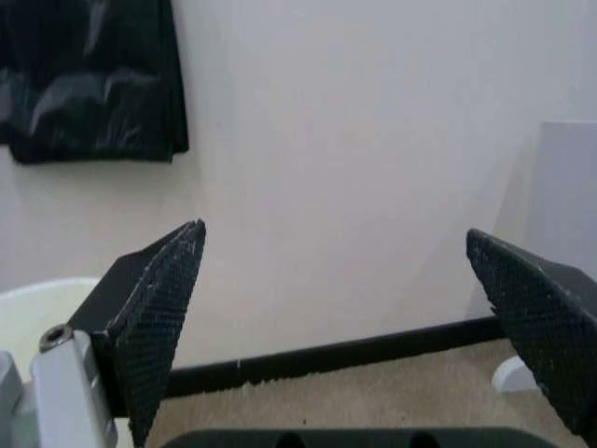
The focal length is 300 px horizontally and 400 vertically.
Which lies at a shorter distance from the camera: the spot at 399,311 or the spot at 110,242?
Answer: the spot at 110,242
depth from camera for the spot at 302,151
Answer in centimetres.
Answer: approximately 61.4 cm
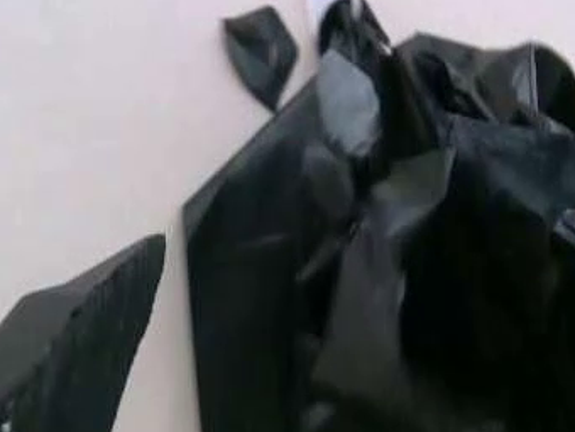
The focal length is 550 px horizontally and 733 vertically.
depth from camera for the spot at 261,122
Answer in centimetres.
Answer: approximately 44.6 cm
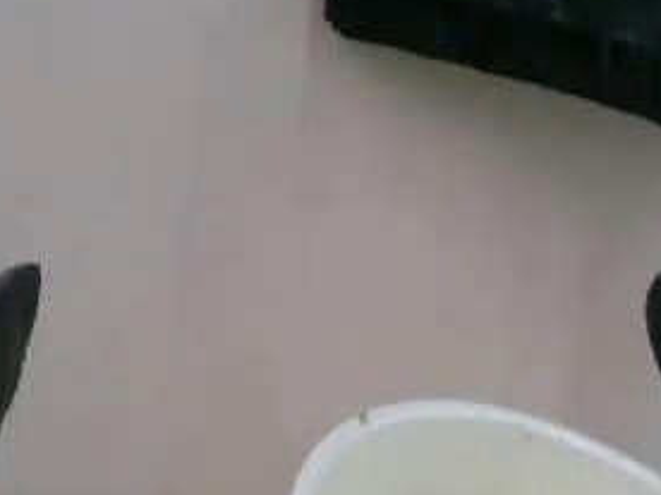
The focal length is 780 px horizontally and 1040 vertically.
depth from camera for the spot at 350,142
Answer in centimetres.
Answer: approximately 53.6 cm
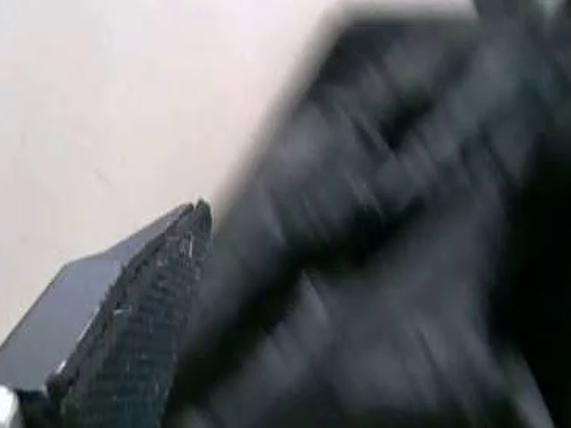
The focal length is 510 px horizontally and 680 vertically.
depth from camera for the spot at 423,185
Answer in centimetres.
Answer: approximately 33.6 cm
